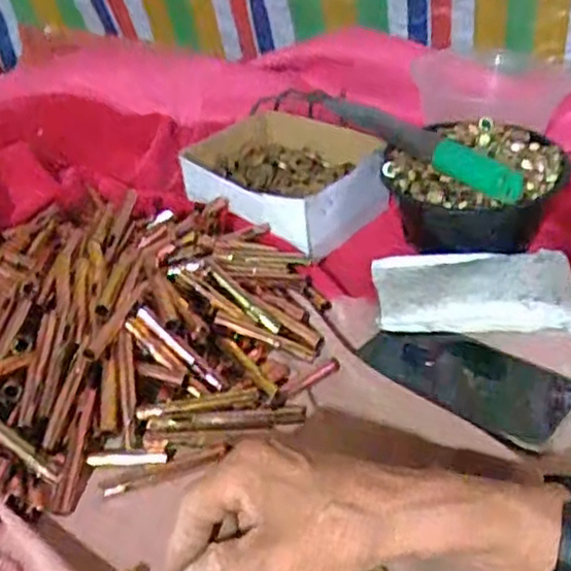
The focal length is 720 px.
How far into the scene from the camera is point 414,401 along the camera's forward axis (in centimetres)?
48.5

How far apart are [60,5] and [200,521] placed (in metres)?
0.87

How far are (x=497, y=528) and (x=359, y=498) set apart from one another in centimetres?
6.6

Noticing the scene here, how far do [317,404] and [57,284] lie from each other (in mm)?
217

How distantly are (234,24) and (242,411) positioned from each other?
61.0 centimetres

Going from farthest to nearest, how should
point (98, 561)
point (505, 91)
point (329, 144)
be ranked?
1. point (505, 91)
2. point (329, 144)
3. point (98, 561)

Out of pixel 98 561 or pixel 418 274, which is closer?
pixel 98 561

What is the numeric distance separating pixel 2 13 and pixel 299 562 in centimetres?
99.2

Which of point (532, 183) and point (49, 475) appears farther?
point (532, 183)

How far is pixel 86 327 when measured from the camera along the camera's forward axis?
52.1cm

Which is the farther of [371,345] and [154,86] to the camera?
[154,86]

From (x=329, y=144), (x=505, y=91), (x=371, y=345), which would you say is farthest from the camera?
(x=505, y=91)

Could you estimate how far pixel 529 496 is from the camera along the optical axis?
0.34 m

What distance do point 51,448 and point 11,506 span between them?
0.04 m

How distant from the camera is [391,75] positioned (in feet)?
2.74

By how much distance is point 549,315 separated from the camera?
0.56 metres

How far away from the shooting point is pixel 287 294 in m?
0.59

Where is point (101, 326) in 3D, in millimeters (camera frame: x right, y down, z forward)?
(-132, 29, 522)

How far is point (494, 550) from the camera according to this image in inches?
13.44

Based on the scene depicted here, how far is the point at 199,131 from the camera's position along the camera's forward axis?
0.86 metres

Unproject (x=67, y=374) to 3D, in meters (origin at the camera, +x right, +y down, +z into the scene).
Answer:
(-0.152, 0.062, 0.506)

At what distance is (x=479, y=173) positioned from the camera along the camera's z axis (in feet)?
1.83

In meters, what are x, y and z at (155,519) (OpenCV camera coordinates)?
(-0.080, 0.144, 0.449)
